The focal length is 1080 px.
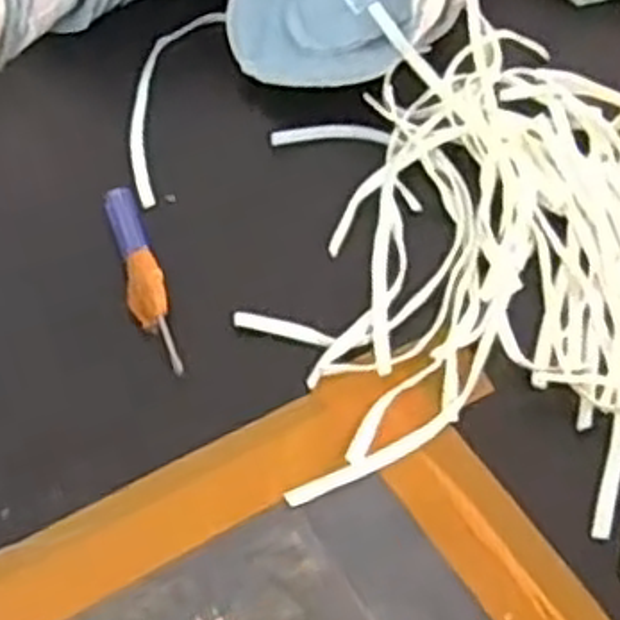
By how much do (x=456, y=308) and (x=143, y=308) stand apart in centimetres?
15.3

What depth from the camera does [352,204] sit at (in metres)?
0.57

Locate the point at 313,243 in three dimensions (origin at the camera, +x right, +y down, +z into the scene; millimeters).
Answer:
(1, -35, 565)

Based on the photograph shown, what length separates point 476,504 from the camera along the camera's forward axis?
471mm

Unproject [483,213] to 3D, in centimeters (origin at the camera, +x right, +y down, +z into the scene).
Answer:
(8.9, -5.0, 56.3)

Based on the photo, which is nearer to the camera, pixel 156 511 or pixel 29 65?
pixel 156 511

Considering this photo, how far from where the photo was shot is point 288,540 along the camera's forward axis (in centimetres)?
46.1

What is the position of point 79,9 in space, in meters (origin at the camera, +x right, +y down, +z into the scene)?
(-0.145, -0.189, 0.661)

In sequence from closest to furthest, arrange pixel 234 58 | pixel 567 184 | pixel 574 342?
pixel 574 342, pixel 567 184, pixel 234 58

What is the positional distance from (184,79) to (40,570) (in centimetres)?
31.1

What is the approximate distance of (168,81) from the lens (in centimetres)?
63.6

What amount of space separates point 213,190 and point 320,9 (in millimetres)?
136

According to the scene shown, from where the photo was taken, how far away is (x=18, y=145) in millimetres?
624

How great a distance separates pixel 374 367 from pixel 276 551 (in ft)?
0.34

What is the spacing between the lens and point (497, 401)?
50.1cm

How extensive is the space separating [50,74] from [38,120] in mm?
42

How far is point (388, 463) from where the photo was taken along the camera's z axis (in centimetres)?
48.0

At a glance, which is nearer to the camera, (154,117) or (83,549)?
(83,549)

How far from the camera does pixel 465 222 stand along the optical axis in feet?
1.85

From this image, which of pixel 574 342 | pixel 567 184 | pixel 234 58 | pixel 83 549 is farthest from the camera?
pixel 234 58

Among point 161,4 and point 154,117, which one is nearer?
point 154,117

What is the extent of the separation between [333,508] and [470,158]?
8.69 inches

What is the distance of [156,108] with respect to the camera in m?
0.62
